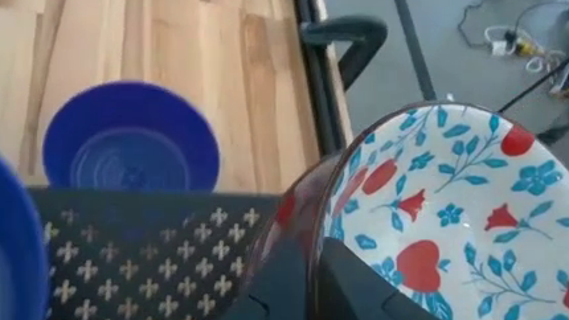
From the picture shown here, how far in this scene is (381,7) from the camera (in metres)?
1.946

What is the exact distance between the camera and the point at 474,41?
6.738ft

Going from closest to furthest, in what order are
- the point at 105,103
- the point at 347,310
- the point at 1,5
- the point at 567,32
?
the point at 347,310
the point at 105,103
the point at 1,5
the point at 567,32

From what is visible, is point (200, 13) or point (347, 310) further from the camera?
point (200, 13)

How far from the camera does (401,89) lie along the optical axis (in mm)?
1742

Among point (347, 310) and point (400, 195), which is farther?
point (400, 195)

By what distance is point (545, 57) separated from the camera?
2191 mm

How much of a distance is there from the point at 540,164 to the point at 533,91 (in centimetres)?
219.6

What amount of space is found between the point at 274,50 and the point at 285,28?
37mm

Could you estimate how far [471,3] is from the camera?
86.51 inches

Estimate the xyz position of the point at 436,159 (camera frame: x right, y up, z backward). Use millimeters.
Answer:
(56, 0, -164)

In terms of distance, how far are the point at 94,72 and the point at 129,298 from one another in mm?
253

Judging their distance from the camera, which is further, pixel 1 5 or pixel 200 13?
pixel 200 13

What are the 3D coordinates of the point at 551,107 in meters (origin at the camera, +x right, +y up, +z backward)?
(1.232, 0.239, -2.051)

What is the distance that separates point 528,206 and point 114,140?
0.281 m

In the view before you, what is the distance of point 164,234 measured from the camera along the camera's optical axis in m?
0.185

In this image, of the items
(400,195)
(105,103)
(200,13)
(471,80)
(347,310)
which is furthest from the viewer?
(471,80)

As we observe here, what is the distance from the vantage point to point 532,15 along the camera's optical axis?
234.5 cm

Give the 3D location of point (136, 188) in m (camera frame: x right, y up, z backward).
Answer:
(-0.115, -0.022, -0.327)

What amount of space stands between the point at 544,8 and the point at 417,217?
108.30 inches

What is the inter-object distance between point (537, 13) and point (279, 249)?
108.38 inches

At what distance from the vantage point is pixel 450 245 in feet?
0.566

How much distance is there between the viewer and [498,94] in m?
1.936
